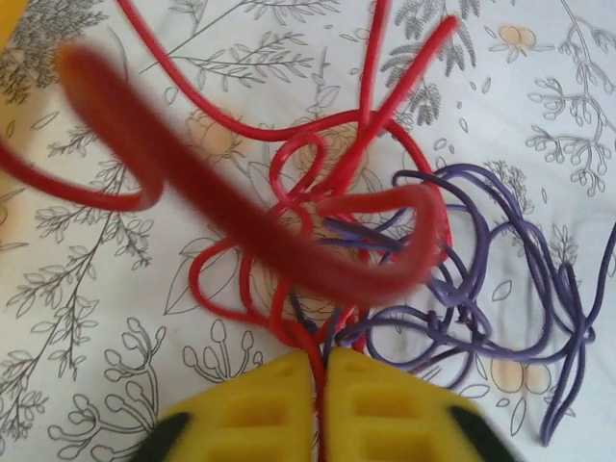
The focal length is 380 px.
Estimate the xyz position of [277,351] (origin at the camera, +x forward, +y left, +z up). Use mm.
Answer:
(105, 9, -34)

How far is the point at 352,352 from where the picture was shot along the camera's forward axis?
3.45 inches

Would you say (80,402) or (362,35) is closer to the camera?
(80,402)

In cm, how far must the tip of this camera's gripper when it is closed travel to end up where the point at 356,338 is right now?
1.8

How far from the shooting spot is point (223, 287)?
0.108 meters

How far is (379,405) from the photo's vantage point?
72mm

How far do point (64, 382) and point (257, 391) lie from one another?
57 millimetres

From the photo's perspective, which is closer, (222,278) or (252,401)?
(252,401)

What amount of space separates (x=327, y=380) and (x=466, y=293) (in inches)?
2.40

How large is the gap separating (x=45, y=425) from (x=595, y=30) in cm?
25.2

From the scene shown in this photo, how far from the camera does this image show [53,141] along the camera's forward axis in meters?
0.115

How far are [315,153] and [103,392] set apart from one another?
0.304 ft

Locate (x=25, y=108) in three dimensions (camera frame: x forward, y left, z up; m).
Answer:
(0.117, 0.090, 0.039)

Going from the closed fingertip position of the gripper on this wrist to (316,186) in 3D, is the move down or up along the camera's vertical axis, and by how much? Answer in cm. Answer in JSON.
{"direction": "up", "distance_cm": 4.9}

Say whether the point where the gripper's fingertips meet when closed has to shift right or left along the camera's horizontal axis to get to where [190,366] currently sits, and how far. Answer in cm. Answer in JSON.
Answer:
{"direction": "left", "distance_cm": 3.4}

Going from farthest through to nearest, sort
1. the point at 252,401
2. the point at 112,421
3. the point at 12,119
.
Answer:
the point at 12,119
the point at 112,421
the point at 252,401

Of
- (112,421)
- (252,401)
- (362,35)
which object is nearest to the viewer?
(252,401)

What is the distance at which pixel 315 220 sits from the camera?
11.7 cm

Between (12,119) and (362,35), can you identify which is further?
(362,35)

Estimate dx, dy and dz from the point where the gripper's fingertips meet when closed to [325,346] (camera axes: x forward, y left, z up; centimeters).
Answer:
(0.9, -0.2, 0.3)

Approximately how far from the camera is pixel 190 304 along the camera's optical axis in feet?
0.345

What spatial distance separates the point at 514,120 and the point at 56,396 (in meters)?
0.175

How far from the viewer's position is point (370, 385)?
72 mm

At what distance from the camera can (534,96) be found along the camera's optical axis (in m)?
0.151

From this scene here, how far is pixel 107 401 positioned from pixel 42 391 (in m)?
0.016

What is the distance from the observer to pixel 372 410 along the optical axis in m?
0.073

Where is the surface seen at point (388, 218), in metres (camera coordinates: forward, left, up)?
(0.123, -0.025, 0.004)
